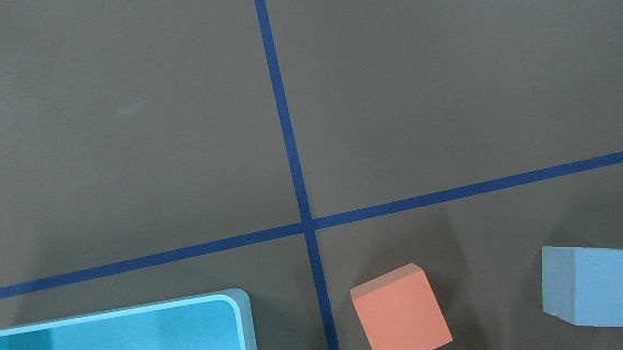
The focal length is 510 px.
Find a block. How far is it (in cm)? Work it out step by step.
Pixel: (396, 305)
Edges: (365, 331), (436, 300)
Apparent size = sqrt((436 - 365)^2 + (331 - 300)^2) = 77 px
Real size: about 6.2 cm
Distance from the camera = focal length * real size / apparent size = 510 * 6.2 / 77 = 41.1 cm
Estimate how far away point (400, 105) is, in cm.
48.6
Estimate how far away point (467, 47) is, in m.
0.491
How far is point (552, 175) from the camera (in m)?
0.479
